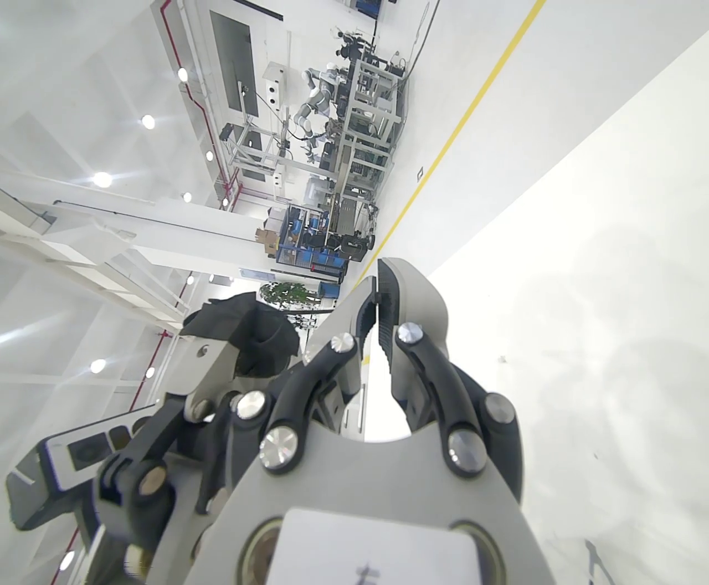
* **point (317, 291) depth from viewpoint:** 252.7 in.
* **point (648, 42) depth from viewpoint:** 31.2 in.
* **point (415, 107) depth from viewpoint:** 125.5 in.
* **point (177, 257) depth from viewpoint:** 220.0 in.
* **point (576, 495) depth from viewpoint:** 7.4 in.
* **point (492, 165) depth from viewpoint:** 57.4 in.
